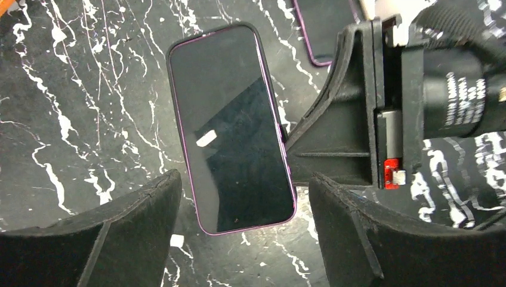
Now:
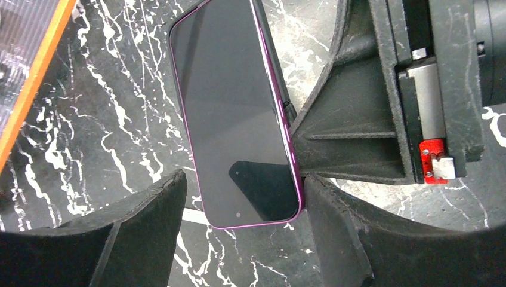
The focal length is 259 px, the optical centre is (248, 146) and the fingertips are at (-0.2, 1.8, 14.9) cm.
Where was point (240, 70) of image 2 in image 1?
[245, 99]
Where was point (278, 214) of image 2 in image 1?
[276, 216]
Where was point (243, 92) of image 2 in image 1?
[245, 115]
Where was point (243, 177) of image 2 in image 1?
[242, 185]
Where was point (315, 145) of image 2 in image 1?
[302, 161]
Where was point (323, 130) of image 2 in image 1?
[312, 149]
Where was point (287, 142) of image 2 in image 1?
[284, 156]
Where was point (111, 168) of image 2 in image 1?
[44, 186]
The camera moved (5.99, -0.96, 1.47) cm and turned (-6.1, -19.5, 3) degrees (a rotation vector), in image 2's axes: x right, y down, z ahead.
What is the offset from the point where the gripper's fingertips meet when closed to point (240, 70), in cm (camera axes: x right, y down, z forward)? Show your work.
In image 1: (245, 99)
Lens distortion: small
Without the rotation = (245, 99) rotated by (6.1, 19.5, -3) degrees = (334, 64)
Disparity in x = 334 - 240 = 94 px
Pixels from centre = 334 - 248 = 86 px
Depth = (focal length × move right - pixels from centre × move ahead) / disparity = (259 × 5.99 - 86 × 1.47) / 94 = (1551.41 - 126.42) / 94 = 1424.99 / 94 = 15.2 cm
Right of the camera = (x - centre x) × depth / focal length = (240 - 248) × 15.2 / 259 = -0.5 cm
Down from the camera = (y - centre y) × depth / focal length = (70 - 146) × 15.2 / 259 = -4.5 cm
From the fingertips = (right, down, depth) - fingertips = (-0.5, -4.5, 15.2) - (-0.2, 1.8, 14.9) = (-0.3, -6.3, 0.3) cm
Is that point where the fingertips would close? no
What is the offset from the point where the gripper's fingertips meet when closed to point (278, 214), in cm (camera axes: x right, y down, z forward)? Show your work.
In image 1: (276, 216)
Lens distortion: small
Without the rotation = (276, 216) rotated by (6.1, 19.5, -3) degrees = (374, 188)
Disparity in x = 374 - 278 = 96 px
Pixels from centre = 374 - 248 = 126 px
Depth = (focal length × move right - pixels from centre × move ahead) / disparity = (259 × 5.99 - 126 × 1.47) / 96 = (1551.41 - 185.22) / 96 = 1366.19 / 96 = 14.2 cm
Right of the camera = (x - centre x) × depth / focal length = (278 - 248) × 14.2 / 259 = 1.6 cm
Down from the camera = (y - centre y) × depth / focal length = (214 - 146) × 14.2 / 259 = 3.7 cm
From the fingertips = (right, down, depth) - fingertips = (1.6, 3.7, 14.2) - (-0.2, 1.8, 14.9) = (1.8, 1.9, -0.7) cm
Is that point where the fingertips would close? yes
